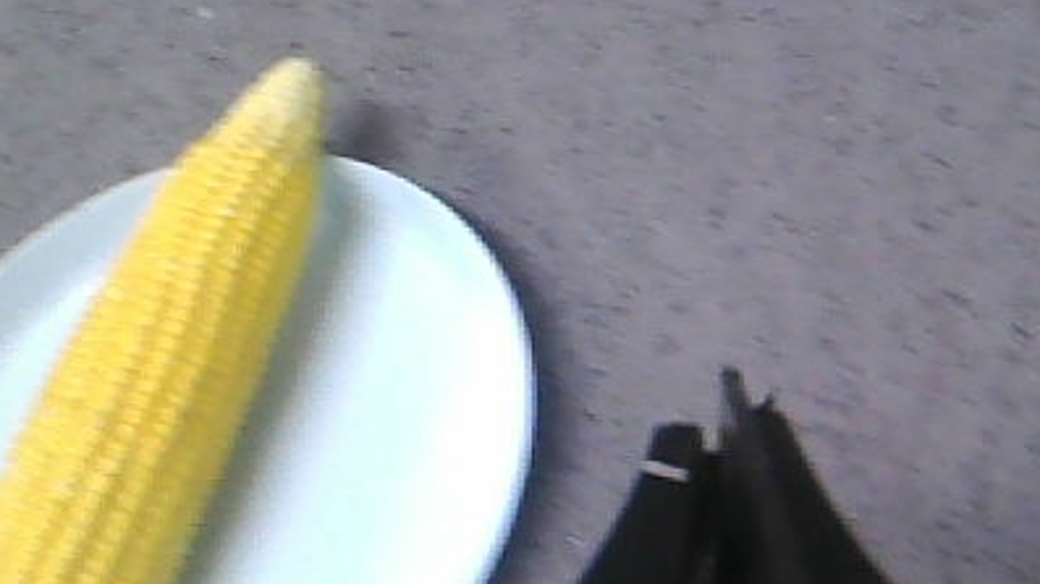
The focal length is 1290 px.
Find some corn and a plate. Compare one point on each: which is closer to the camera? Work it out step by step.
Corn: at (61, 574), depth ≈ 30.3 cm
Plate: at (357, 530), depth ≈ 34.3 cm
Comparison: 30.3 < 34.3
Closer to the camera: corn
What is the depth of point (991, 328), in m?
0.354
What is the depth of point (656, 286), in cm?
37.3
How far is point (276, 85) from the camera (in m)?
0.369
